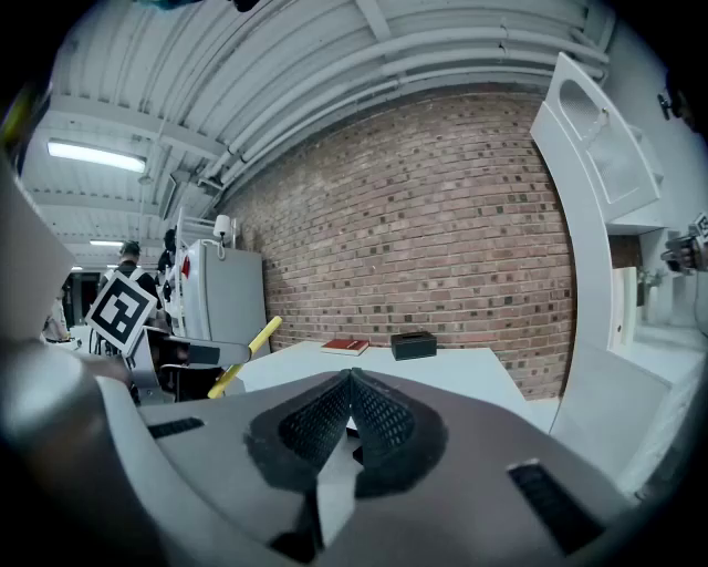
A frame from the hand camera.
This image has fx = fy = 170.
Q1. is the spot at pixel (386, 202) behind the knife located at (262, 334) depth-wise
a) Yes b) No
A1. a) Yes

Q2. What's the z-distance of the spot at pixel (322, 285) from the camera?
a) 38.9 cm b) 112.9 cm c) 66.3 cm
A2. b) 112.9 cm

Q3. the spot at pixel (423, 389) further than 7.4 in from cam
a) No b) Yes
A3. a) No

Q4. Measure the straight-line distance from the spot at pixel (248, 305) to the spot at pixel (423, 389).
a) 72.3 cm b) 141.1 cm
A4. b) 141.1 cm

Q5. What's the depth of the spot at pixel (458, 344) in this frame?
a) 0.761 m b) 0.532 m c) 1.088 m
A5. a) 0.761 m

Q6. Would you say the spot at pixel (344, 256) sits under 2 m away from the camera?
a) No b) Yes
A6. b) Yes

